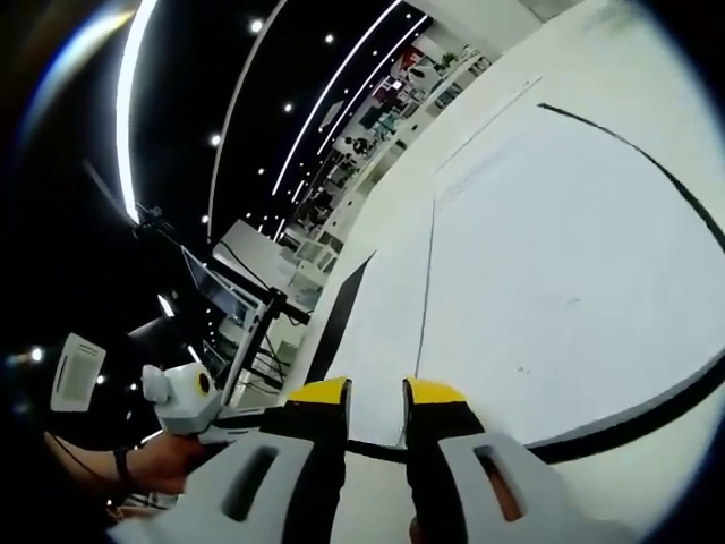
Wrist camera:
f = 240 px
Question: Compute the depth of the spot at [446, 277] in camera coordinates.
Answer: 184 mm.

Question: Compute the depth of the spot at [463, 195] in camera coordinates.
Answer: 232 mm.

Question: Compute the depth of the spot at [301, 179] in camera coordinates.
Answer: 5321 mm.

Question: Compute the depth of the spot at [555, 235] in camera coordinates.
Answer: 104 mm.

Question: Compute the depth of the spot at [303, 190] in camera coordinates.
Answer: 5341 mm.

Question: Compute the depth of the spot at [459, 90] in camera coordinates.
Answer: 3269 mm.

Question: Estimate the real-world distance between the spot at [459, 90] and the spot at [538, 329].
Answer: 5026 mm.

